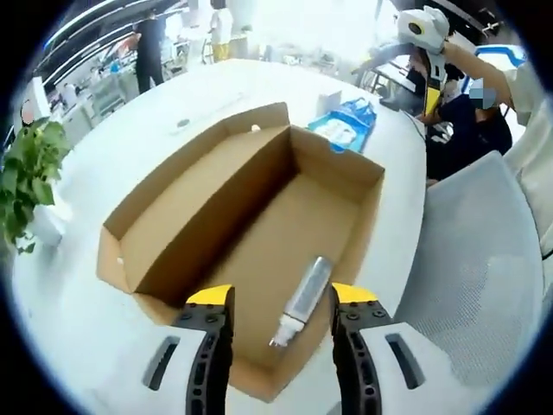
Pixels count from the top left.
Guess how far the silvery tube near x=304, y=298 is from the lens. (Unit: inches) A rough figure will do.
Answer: The z-distance from the camera to the silvery tube near x=304, y=298 is 7 in.
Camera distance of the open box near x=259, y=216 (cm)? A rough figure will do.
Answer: The open box near x=259, y=216 appears at a camera distance of 26 cm.
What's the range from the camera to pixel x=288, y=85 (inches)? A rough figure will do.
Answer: From where the picture was taken, pixel x=288, y=85 is about 22 in away.
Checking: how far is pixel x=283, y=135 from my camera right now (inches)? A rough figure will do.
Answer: The distance from the camera to pixel x=283, y=135 is 10 in.
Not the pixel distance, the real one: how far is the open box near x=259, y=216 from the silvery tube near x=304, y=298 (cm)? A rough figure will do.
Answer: Measured in 3D, the distance from the open box near x=259, y=216 to the silvery tube near x=304, y=298 is 13 cm.
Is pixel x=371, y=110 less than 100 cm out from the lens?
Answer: yes
